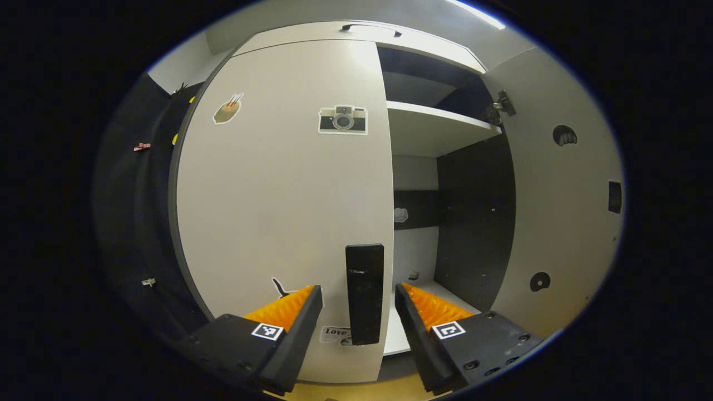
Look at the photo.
| proximity winner point (271,89) vs point (403,193) | point (271,89) |
| camera depth of point (405,215) (inches) | 18.5 |
| depth of point (440,258) (inches) | 18.7 |
| depth reading for point (353,172) (inches) | 6.5 |
